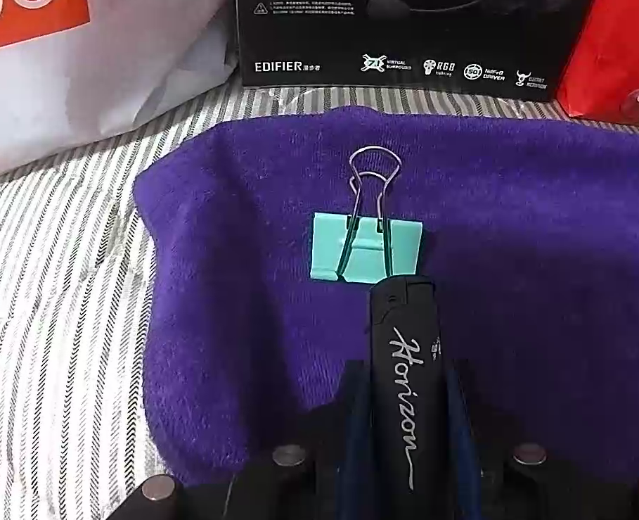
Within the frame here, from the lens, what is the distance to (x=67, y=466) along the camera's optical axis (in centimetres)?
13.5

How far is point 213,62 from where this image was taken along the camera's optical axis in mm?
233

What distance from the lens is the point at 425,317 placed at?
0.411 feet

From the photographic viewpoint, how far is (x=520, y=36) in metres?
0.216

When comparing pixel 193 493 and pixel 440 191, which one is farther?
pixel 440 191

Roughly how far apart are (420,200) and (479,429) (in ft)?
0.416

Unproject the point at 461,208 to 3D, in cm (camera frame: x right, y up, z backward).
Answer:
(6.5, 2.4, -18.9)

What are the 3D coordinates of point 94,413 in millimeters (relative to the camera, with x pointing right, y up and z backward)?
(-92, -59, -148)

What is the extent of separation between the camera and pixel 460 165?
18.8 cm

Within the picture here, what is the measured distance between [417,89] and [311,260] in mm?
151

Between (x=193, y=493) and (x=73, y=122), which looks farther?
(x=73, y=122)

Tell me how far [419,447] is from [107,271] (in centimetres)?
15.4

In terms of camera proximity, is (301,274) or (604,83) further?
(604,83)

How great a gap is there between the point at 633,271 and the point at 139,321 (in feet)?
0.753

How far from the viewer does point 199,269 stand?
0.143 metres

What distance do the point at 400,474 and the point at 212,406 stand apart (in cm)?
5.5

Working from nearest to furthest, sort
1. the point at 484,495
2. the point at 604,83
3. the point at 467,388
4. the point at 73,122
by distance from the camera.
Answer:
the point at 484,495 < the point at 467,388 < the point at 73,122 < the point at 604,83

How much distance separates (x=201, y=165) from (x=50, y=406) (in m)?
0.119

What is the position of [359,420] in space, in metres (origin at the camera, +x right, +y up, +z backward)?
(0.009, -0.038, -0.098)

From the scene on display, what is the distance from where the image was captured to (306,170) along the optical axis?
18.2cm

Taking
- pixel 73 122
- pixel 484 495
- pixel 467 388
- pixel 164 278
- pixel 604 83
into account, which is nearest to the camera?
pixel 484 495

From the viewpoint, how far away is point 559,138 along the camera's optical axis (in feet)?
0.597

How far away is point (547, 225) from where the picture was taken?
7.31 inches
